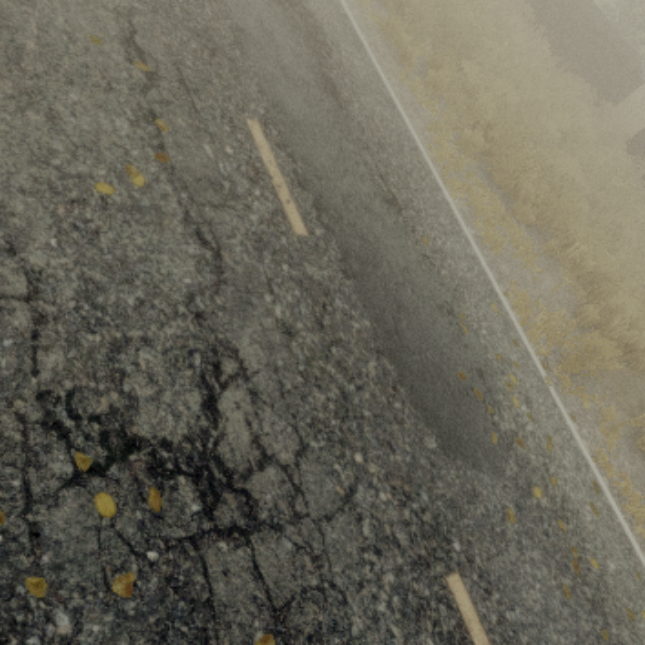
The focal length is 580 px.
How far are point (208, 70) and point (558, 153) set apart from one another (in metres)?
8.64

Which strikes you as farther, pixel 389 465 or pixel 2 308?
pixel 389 465

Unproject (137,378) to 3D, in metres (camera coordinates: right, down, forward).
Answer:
(-1.32, 0.41, 3.97)

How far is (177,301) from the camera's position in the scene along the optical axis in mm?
4562

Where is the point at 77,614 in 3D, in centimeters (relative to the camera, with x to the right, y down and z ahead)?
(-137, 163, 292)

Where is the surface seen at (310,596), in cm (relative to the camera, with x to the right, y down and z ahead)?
(-9, 192, 387)

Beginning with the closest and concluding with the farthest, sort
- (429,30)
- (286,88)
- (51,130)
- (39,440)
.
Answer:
(39,440) < (51,130) < (286,88) < (429,30)

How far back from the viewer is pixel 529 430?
22.9 feet

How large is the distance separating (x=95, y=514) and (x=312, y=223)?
390cm

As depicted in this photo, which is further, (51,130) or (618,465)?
(618,465)

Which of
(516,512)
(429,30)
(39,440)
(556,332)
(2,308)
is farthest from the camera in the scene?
(429,30)

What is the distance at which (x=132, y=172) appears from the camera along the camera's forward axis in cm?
500

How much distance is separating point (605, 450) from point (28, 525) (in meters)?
7.79

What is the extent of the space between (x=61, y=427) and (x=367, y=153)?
5.75 m

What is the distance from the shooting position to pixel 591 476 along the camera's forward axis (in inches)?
294

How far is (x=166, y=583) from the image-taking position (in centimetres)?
331

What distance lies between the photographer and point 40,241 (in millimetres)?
4090

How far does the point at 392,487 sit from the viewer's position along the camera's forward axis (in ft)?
16.2

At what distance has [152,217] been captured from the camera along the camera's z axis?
488 centimetres

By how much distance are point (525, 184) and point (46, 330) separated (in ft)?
31.1

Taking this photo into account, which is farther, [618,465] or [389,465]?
[618,465]

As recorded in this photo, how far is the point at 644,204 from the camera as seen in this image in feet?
55.3

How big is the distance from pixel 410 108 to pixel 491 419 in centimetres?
600
